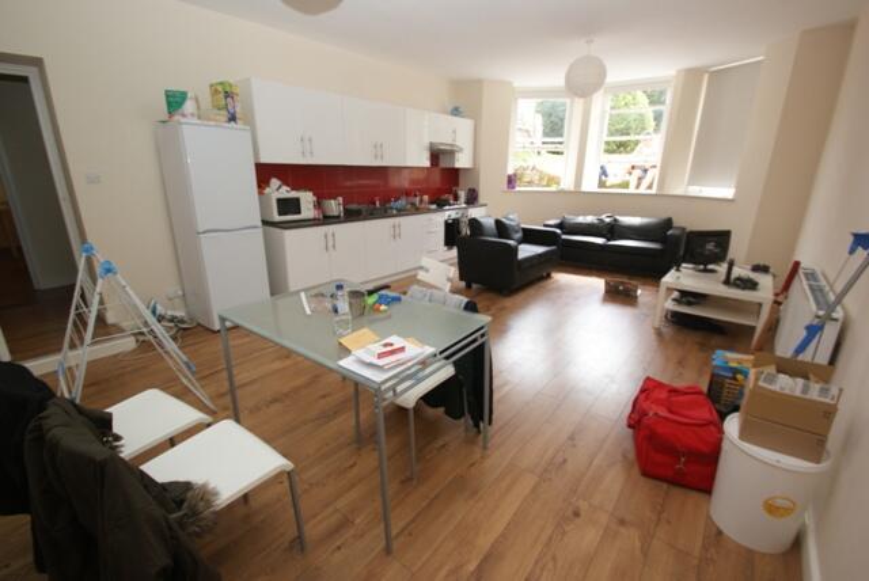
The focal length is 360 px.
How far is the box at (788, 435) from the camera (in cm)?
151.3
